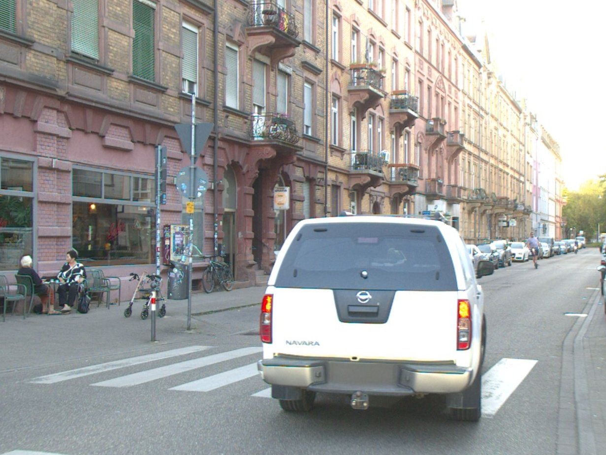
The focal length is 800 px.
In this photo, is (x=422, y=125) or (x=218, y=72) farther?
(x=422, y=125)

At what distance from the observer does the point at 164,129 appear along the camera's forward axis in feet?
71.2

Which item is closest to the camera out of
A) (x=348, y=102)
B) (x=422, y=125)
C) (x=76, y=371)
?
(x=76, y=371)

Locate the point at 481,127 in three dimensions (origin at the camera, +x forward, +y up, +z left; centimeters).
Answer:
(6832, 828, -1547)

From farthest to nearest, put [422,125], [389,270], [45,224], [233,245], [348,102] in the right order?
[422,125], [348,102], [233,245], [45,224], [389,270]

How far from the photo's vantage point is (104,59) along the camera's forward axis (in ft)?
63.8

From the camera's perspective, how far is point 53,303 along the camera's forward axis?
54.0ft

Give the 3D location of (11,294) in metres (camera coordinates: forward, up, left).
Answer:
(16.02, -1.24, 5.68)

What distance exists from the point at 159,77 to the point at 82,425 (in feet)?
52.0

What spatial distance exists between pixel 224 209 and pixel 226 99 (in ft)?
10.7

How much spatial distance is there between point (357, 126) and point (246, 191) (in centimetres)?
1243

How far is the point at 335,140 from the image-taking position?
115 ft

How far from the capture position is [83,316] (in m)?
16.3

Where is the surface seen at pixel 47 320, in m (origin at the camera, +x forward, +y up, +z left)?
(15.49, -1.69, 4.84)

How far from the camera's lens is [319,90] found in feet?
106

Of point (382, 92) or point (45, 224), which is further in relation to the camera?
point (382, 92)

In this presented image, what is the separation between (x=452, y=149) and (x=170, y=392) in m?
47.9

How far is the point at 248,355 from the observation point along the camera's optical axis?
11.2 meters

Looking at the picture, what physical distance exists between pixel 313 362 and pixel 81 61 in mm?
13973

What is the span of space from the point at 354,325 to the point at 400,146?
125ft

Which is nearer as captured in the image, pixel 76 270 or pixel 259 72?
pixel 76 270

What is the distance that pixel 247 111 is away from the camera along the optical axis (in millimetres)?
26184

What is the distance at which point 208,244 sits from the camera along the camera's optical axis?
24.0m
